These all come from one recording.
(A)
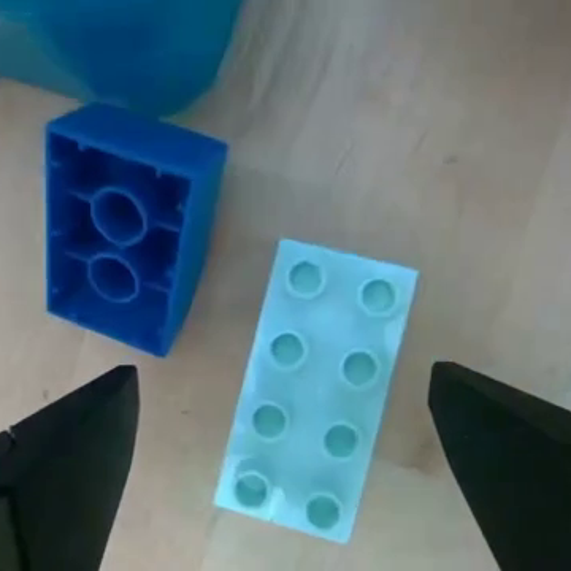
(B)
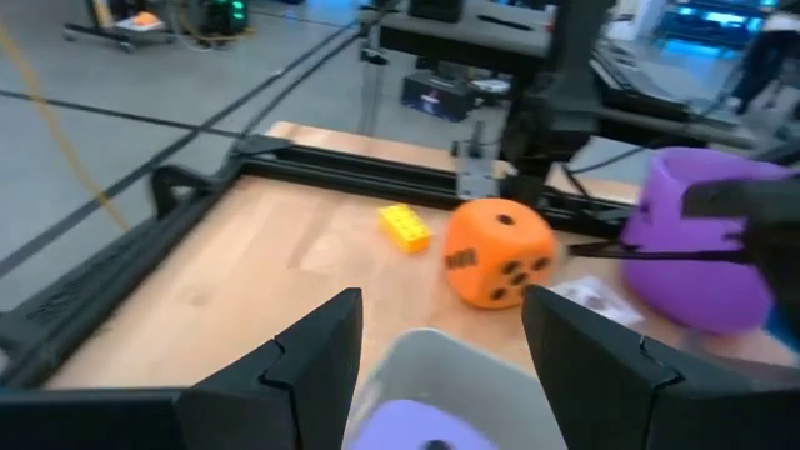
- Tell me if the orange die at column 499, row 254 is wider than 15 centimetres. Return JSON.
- {"answer": false}
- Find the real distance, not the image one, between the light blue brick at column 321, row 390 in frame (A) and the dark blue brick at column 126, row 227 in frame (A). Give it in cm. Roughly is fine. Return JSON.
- {"answer_cm": 5}
